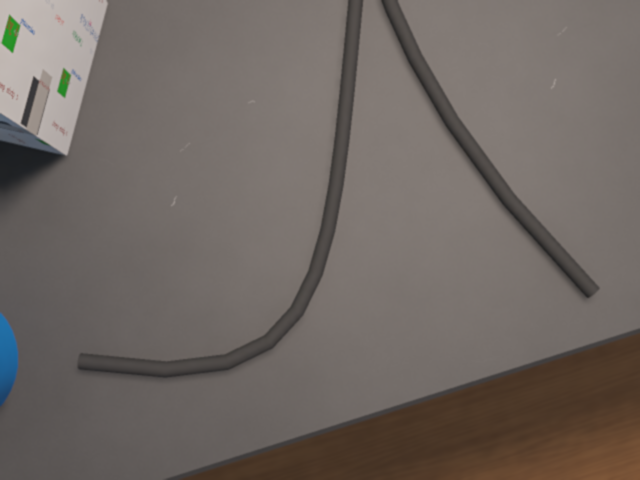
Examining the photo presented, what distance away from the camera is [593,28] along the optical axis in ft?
1.109

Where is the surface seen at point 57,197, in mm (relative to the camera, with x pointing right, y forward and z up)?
(-102, 332, 16)

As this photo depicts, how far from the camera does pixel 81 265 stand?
1.081ft

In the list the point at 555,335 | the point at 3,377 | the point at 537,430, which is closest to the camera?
the point at 3,377

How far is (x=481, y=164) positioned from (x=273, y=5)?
0.103 meters

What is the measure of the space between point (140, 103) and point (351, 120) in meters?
0.083

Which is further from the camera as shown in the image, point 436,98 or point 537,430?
point 537,430

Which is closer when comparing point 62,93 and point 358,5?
point 62,93

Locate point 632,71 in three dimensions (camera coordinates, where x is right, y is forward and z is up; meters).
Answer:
(0.123, 0.336, 0.066)

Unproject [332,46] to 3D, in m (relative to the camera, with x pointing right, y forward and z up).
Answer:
(0.005, 0.338, 0.076)

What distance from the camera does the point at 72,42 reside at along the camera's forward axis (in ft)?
1.018

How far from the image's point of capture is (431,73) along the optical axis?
1.086ft

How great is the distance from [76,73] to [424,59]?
13.3 centimetres

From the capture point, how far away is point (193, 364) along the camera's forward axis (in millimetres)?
320

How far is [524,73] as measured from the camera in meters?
0.336

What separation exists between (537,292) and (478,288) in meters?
0.023

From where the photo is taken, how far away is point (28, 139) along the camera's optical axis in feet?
1.022

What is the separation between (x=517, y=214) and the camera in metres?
0.326

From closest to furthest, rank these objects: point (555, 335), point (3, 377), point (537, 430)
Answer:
1. point (3, 377)
2. point (555, 335)
3. point (537, 430)

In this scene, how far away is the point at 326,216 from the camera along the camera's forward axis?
0.326m

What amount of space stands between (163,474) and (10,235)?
0.357ft

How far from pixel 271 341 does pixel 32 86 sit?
0.123 metres

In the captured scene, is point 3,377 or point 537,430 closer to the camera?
point 3,377
